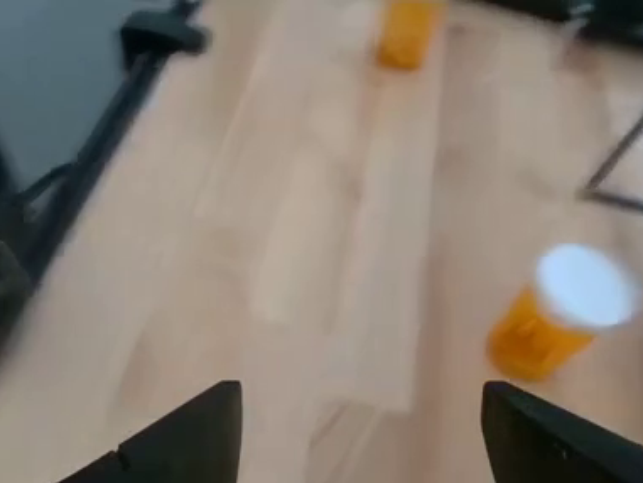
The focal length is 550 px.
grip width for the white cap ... 0.045 m
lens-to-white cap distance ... 0.239 m
